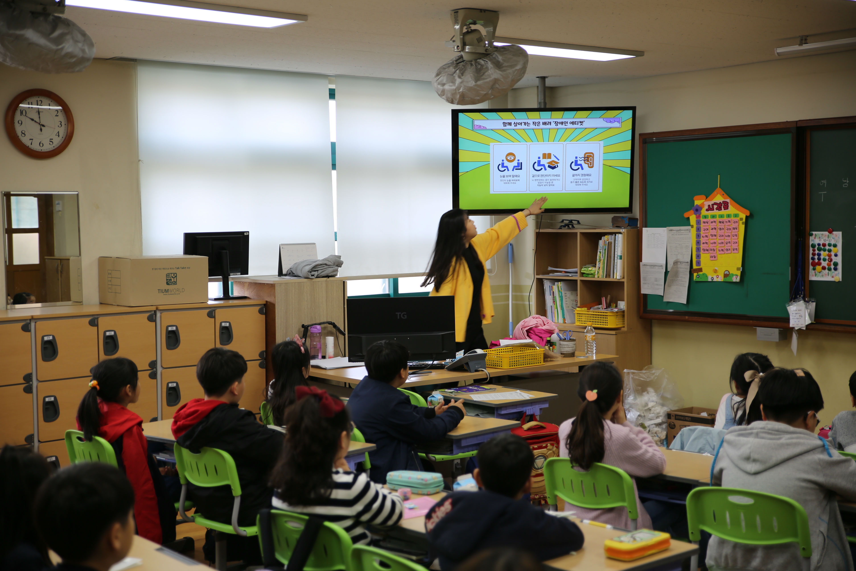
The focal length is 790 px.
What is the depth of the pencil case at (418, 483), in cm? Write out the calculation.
Edges: (386, 479), (443, 484)
Real size: about 19.5 cm
Apparent size = sqrt((443 - 386)^2 + (484 - 479)^2) = 57 px
Depth = focal length * real size / apparent size = 790 * 19.5 / 57 = 270.3 cm
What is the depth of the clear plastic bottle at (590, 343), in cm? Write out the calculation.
Edges: (590, 325), (592, 358)
Real size: about 22.4 cm
Apparent size = sqrt((592 - 590)^2 + (358 - 325)^2) = 33 px
Depth = focal length * real size / apparent size = 790 * 22.4 / 33 = 536.2 cm
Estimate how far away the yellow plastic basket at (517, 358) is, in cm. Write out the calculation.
Edges: (485, 359), (543, 354)
Real size: about 34.4 cm
Apparent size = sqrt((543 - 485)^2 + (359 - 354)^2) = 58 px
Depth = focal length * real size / apparent size = 790 * 34.4 / 58 = 468.6 cm
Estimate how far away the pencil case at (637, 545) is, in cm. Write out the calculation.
Edges: (606, 555), (670, 535)
Real size: about 17.4 cm
Apparent size = sqrt((670 - 606)^2 + (555 - 535)^2) = 67 px
Depth = focal length * real size / apparent size = 790 * 17.4 / 67 = 205.2 cm
